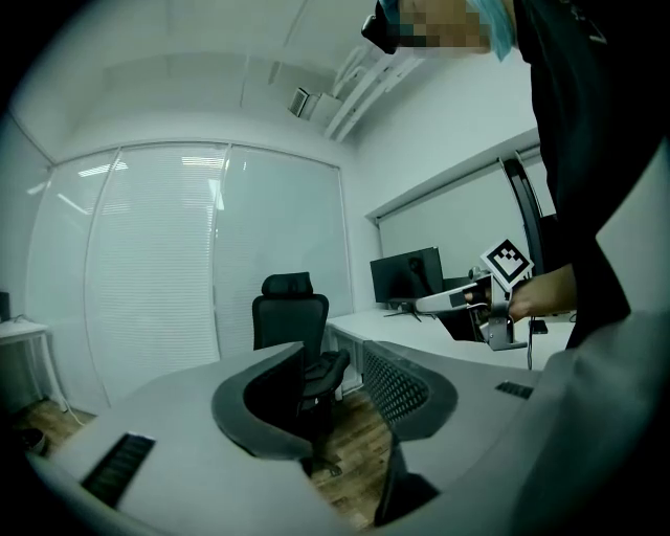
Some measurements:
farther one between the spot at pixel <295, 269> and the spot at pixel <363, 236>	the spot at pixel <363, 236>
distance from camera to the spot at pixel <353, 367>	1.48m
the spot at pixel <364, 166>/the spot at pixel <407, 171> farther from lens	the spot at pixel <364, 166>
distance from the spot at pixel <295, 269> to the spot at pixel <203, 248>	0.75m
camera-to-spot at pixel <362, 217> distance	1.81m
